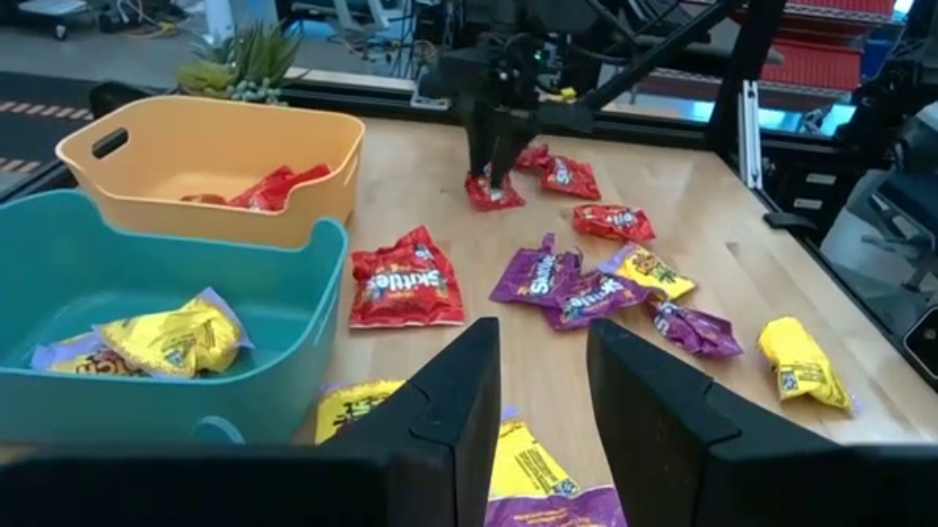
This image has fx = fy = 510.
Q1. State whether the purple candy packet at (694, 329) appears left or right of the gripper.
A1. Right.

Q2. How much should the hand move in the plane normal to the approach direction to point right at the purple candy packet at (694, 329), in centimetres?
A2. 13.0 centimetres to the right; 13.3 centimetres down.

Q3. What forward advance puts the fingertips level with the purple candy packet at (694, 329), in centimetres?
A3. Approximately 24.4 centimetres.

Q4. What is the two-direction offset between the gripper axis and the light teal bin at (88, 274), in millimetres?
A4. 293 millimetres to the left; 76 millimetres down.

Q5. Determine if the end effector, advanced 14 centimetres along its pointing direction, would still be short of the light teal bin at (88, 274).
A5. Yep.

